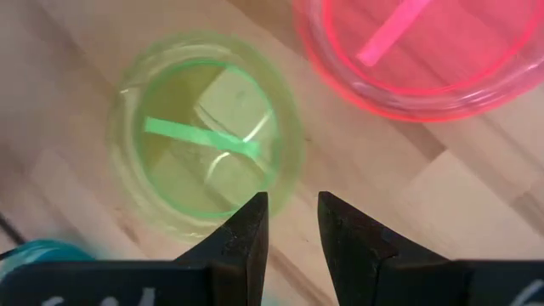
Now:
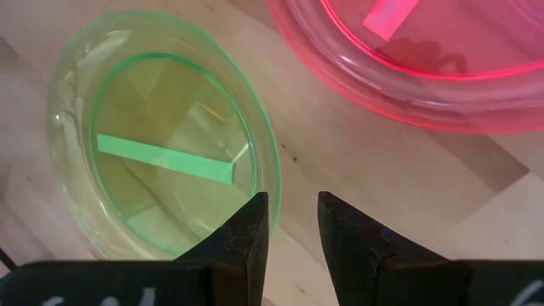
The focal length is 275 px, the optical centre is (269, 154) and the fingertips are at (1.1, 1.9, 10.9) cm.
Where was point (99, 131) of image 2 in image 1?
[150, 115]
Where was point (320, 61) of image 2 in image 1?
[332, 77]
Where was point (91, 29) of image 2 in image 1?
[167, 41]
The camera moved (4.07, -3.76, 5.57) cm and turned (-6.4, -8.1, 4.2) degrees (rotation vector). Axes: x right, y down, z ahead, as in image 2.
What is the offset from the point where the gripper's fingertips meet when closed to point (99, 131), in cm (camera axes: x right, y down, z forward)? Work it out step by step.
Same point in image 1: (150, 115)
Lens distortion: small
Without the rotation = (150, 115) rotated by (6.4, 8.1, -4.2) degrees = (188, 93)
Shift in x = 188 - 99 = 89 px
Pixels from centre = 188 - 269 = -81 px
Depth = (focal length * move right - pixels from centre * move ahead) / shift = (275 * 4.07 - (-81) * 5.57) / 89 = (1119.25 - (-451.17)) / 89 = 1570.42 / 89 = 17.6 cm
Right of the camera = (x - centre x) * depth / focal length = (99 - 269) * 17.6 / 275 = -10.9 cm
Down from the camera = (y - centre y) * depth / focal length = (131 - 154) * 17.6 / 275 = -1.5 cm
From the fingertips = (right, down, depth) - fingertips = (-10.9, -1.5, 17.6) - (1.1, 1.9, 10.9) = (-12.0, -3.4, 6.7) cm
Between the fingers? no
